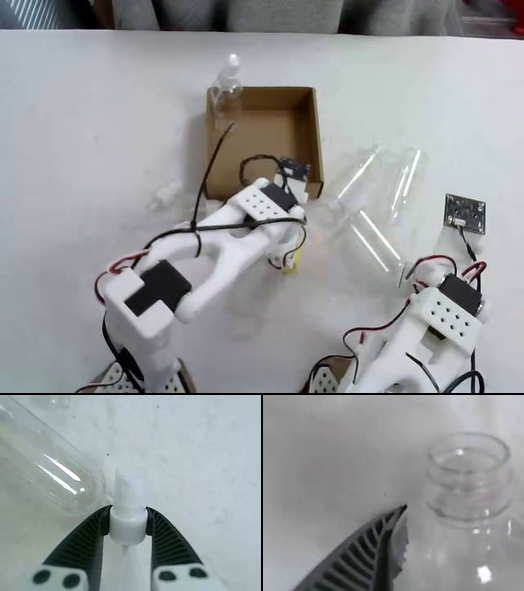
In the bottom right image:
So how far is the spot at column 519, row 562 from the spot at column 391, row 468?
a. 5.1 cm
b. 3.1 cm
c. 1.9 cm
a
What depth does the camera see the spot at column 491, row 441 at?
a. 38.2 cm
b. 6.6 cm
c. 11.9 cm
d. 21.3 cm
c
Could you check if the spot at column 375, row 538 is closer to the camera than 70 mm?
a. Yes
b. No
b
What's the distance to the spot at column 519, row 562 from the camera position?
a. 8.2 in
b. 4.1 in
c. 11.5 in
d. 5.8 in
b
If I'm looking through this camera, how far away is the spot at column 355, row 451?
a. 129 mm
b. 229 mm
a
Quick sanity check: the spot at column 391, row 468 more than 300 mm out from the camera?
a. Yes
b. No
b
